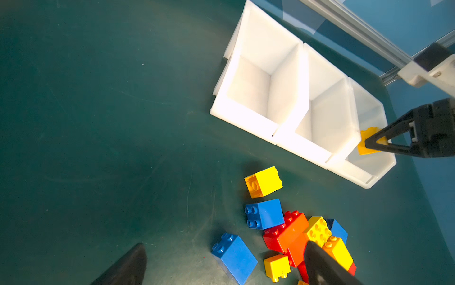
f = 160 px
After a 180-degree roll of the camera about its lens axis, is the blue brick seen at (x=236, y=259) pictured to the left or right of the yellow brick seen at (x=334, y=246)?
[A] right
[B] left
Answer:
[A]
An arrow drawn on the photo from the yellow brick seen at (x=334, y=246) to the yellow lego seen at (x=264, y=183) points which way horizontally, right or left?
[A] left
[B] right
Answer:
[A]
